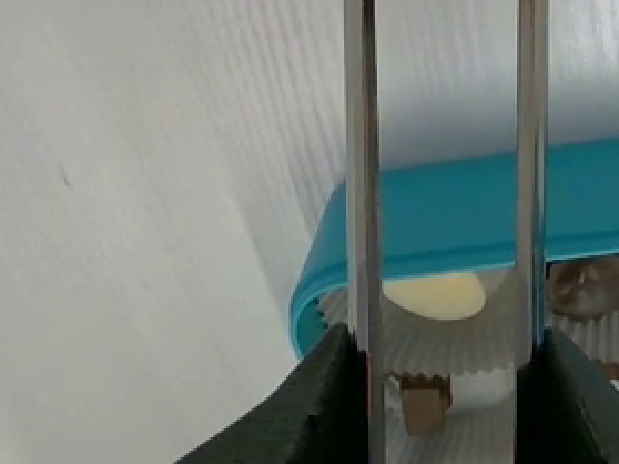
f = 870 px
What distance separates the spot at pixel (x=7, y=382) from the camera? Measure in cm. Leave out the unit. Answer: 38.0
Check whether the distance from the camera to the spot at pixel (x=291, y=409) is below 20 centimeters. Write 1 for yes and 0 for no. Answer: 1
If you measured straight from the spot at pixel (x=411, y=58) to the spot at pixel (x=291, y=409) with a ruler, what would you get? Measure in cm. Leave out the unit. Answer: 17.8
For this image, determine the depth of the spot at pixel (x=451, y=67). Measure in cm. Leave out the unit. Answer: 26.4
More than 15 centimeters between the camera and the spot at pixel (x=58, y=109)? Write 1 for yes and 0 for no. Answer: 1
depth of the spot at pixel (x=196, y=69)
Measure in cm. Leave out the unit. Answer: 28.3
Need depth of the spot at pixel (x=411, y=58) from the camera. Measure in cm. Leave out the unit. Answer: 26.5
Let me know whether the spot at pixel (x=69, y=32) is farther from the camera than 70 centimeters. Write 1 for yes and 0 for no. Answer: 0
